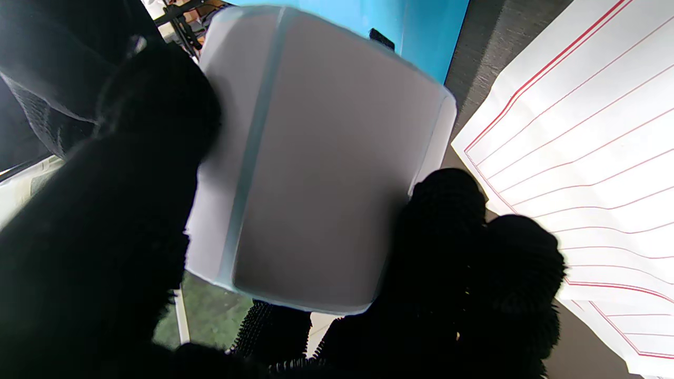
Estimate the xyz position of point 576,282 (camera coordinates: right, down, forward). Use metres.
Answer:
(0.196, 0.064, 0.225)

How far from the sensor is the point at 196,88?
0.237ft

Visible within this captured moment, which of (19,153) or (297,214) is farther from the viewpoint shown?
(19,153)

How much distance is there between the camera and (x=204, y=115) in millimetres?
74

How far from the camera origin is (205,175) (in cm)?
8.2

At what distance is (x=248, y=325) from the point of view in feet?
0.373

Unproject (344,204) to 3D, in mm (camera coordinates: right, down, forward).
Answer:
(4, 1, 84)

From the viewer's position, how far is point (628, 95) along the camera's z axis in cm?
13.4

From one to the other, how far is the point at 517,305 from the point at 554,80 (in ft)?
0.483

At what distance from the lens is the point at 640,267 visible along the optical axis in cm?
17.0

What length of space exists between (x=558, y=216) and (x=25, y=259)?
0.270 meters

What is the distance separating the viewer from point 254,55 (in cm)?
7.4

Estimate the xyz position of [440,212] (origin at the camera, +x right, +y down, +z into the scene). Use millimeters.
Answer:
(31, 3, 80)

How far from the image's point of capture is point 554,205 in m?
0.206

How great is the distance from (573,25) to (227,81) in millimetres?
169

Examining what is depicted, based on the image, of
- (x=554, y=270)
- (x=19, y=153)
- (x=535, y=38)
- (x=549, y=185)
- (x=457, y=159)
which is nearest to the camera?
(x=554, y=270)

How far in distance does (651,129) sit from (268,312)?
194mm

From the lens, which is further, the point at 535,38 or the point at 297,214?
the point at 535,38

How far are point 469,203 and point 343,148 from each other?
3.8 cm

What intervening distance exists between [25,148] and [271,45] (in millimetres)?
2925

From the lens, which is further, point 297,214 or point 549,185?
point 549,185

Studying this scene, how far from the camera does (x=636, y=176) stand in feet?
0.484

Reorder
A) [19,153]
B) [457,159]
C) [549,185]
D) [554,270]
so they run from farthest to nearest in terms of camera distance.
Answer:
[19,153], [457,159], [549,185], [554,270]
